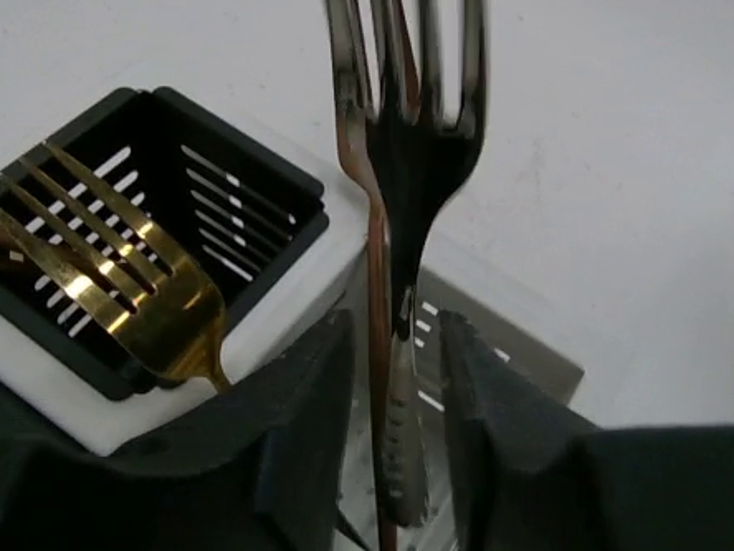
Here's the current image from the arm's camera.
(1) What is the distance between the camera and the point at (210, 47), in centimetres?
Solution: 41.3 cm
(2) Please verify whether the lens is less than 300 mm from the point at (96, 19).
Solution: no
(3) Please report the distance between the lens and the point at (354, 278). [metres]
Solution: 0.193 m
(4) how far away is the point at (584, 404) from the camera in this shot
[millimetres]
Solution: 173 mm
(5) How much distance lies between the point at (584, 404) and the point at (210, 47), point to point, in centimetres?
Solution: 33.9 cm
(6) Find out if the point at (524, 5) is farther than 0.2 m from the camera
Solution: yes
